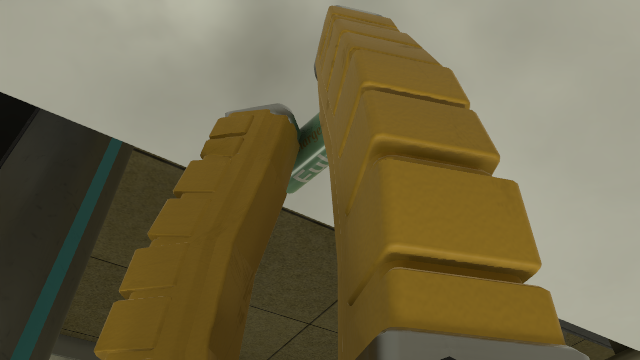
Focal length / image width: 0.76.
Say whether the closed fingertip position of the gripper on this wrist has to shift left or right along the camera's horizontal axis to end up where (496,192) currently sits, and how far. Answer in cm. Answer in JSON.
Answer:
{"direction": "right", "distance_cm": 1.7}

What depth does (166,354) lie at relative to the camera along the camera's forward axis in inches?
3.52

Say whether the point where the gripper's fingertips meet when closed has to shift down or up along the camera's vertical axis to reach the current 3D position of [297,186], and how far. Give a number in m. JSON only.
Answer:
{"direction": "down", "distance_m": 0.020}

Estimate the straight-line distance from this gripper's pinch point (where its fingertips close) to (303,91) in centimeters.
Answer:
8.6

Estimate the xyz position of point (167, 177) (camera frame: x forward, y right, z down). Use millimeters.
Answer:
(1288, -403, -7)

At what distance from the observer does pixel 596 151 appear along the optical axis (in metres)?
0.250

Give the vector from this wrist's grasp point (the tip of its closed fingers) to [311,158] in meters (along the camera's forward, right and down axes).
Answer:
(0.003, -0.005, 0.012)

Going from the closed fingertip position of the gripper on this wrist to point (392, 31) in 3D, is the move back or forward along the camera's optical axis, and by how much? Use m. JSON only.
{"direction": "back", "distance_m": 0.037}

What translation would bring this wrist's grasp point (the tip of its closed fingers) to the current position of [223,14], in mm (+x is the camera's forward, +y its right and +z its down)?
(56, -41, -48)

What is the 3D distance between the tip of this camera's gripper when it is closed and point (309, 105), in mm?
89

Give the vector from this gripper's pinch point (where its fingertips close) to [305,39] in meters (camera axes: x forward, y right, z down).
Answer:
(0.064, -0.009, -0.041)

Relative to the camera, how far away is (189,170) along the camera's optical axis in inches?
4.98

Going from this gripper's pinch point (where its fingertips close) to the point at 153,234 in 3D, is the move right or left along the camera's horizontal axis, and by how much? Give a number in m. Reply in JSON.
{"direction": "left", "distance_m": 0.041}

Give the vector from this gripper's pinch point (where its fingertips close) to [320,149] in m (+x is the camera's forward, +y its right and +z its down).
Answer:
(0.001, -0.003, 0.010)

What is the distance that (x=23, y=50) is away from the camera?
0.206m

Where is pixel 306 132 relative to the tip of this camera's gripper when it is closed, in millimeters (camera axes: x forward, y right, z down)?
(2, -7, 4)

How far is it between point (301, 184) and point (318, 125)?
0.071 feet

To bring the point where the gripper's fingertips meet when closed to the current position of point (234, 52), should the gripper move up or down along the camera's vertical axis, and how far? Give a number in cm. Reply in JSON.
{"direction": "up", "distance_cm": 3.6}
